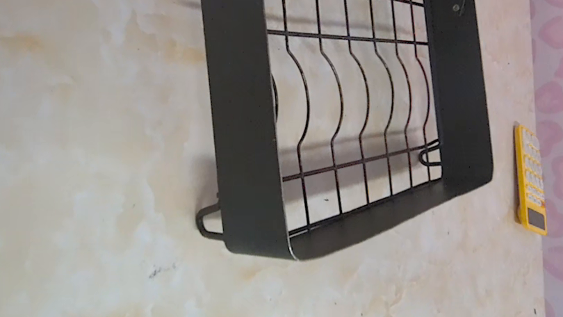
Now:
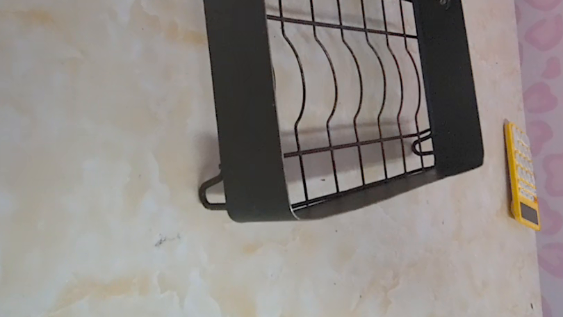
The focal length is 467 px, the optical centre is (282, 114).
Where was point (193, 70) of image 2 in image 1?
[192, 90]
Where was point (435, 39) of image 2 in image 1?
[447, 48]
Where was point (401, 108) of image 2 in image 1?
[409, 118]
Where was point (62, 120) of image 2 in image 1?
[51, 152]
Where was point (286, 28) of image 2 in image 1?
[290, 41]
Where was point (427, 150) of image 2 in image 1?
[435, 161]
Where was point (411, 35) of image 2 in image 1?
[421, 42]
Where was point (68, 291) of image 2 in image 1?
out of view
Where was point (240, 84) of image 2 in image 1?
[240, 113]
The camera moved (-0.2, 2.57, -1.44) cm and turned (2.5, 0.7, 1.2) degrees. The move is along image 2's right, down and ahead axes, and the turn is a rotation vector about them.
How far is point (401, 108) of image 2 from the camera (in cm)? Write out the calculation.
In image 1: (409, 118)
Lens distortion: small
Without the rotation = (409, 118) rotated by (-2.5, -0.7, -1.2) degrees = (403, 136)
Parallax in y = 136 - 108 = 28 px
Pixels from centre = 136 - 114 = 22 px
Depth = (focal length × move down - pixels from centre × move ahead) / parallax = (467 × 2.57 - 22 × (-1.44)) / 28 = (1200.19 - (-31.68)) / 28 = 1231.87 / 28 = 44.0 cm
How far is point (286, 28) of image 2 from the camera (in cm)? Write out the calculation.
In image 1: (290, 41)
Lens distortion: small, but non-square pixels can throw off triangulation
Depth by eye ≈ 35.7 cm
